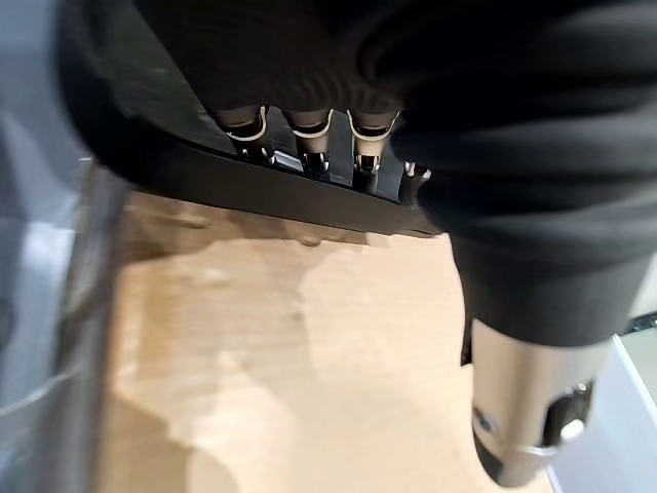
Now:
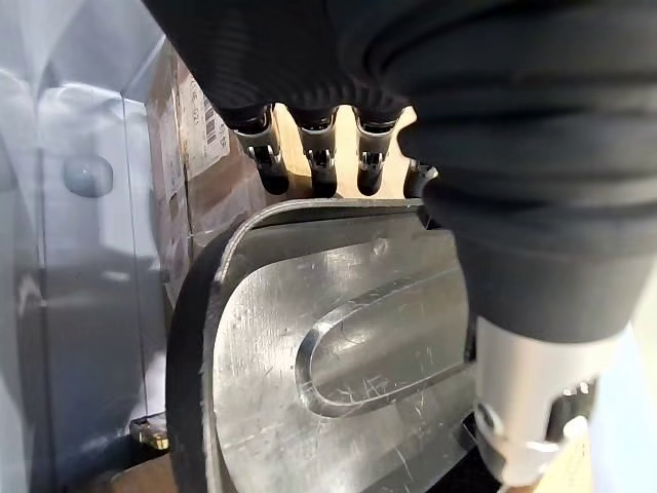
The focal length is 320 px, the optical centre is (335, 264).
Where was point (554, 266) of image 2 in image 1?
on the gripper
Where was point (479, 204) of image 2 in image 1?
on the gripper
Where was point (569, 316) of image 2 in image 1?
on the gripper
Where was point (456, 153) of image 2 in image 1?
on the gripper
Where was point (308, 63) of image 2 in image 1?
on the gripper
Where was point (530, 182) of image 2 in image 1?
on the gripper
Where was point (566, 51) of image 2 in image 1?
on the gripper
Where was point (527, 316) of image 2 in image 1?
on the gripper
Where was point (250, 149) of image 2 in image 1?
on the gripper
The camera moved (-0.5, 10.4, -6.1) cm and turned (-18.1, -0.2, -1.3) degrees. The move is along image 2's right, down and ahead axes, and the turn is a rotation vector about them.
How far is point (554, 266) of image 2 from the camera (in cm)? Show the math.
In image 1: it moves with the camera, so can't triangulate
Depth ≈ 5.5 cm
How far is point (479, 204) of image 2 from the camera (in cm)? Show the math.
In image 1: it moves with the camera, so can't triangulate
Depth ≈ 6.0 cm
